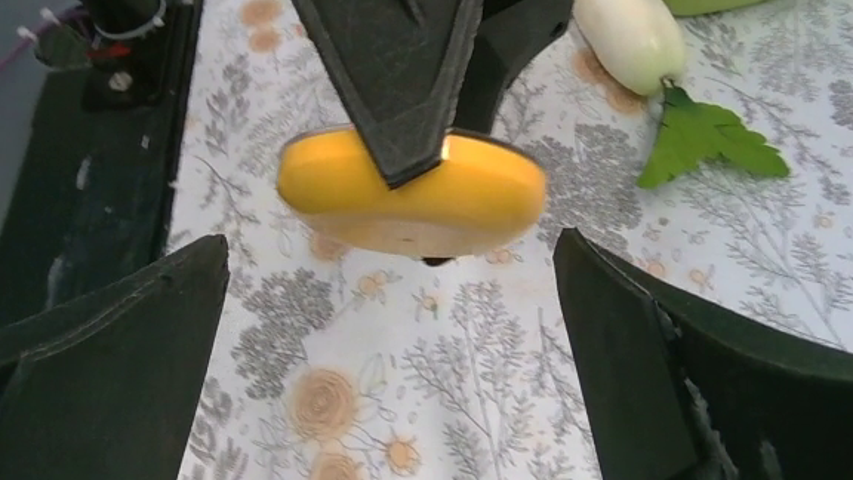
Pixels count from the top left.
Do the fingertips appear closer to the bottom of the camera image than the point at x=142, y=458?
No.
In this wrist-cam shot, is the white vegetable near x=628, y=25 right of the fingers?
yes
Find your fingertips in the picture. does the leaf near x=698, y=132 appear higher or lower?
In the picture, the leaf near x=698, y=132 appears higher than the fingertips.
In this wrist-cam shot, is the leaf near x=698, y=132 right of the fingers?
yes
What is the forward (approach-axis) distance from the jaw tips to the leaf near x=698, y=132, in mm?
Estimated 185mm.
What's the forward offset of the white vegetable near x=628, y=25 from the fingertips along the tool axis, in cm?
Estimated 27.2cm.
